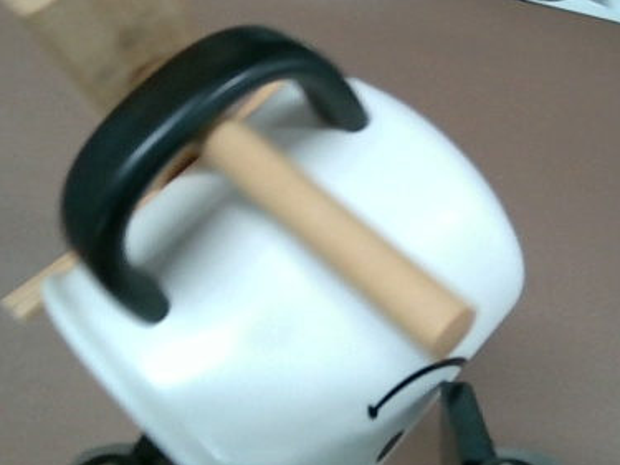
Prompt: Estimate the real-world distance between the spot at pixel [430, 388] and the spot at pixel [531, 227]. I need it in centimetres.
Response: About 32.1 cm, straight-line.

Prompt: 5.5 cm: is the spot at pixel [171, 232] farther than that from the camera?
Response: yes

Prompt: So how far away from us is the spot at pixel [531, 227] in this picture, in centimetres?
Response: Approximately 43.2 cm.

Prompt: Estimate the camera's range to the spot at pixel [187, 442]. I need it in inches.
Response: 4.9 in, roughly.

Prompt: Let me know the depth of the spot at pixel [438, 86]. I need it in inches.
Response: Depth: 18.0 in.

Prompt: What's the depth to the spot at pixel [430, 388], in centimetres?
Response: Somewhere near 13.9 cm.

